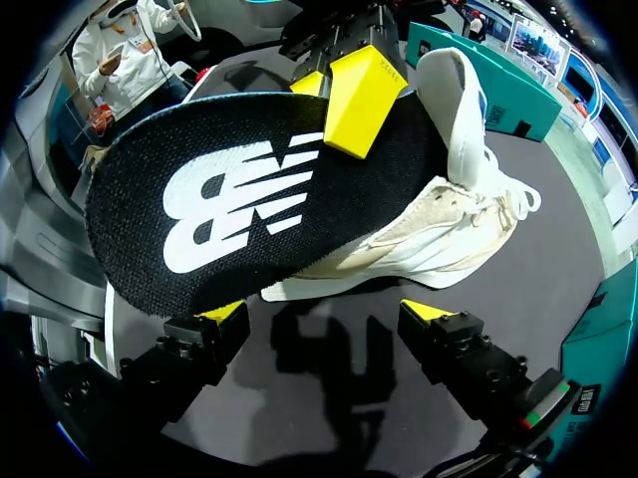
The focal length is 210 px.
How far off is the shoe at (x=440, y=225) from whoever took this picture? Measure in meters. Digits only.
0.102
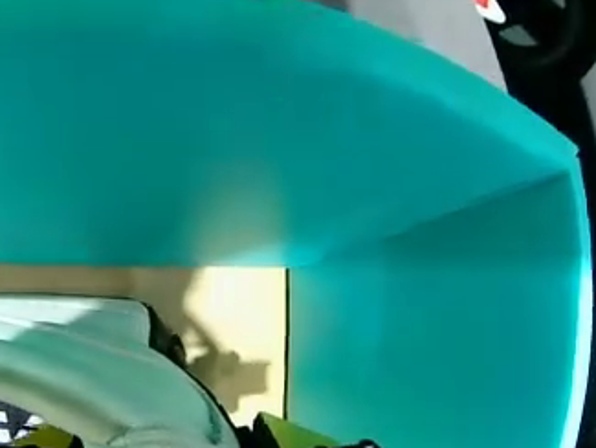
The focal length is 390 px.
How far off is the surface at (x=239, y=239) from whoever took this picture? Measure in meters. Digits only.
0.112
